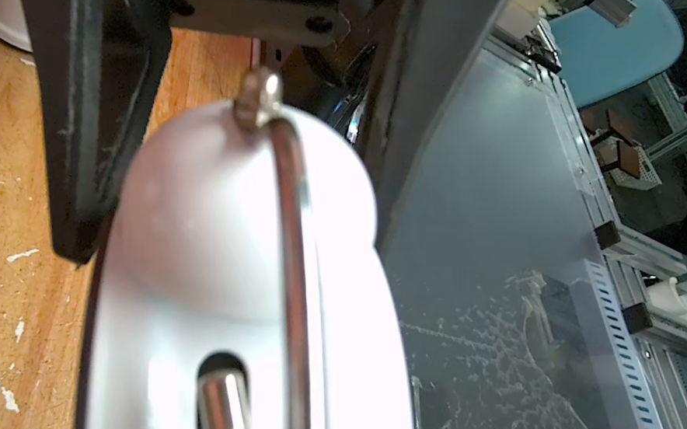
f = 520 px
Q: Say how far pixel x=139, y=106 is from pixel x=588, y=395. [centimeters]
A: about 56 centimeters
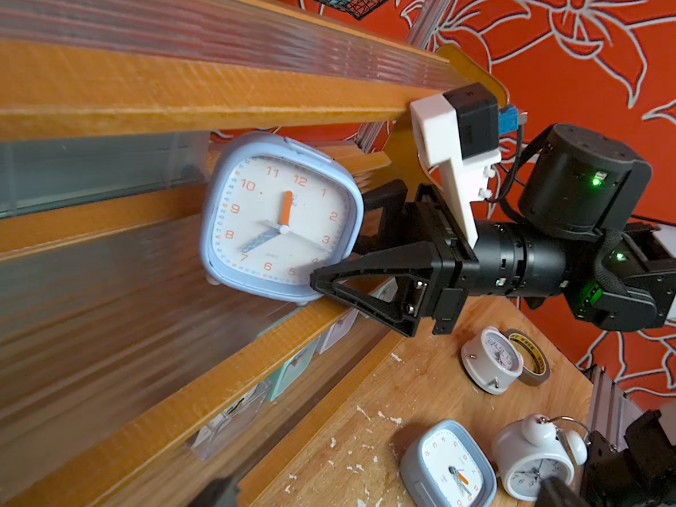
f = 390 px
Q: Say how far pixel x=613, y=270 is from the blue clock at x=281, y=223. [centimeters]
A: about 24 centimeters
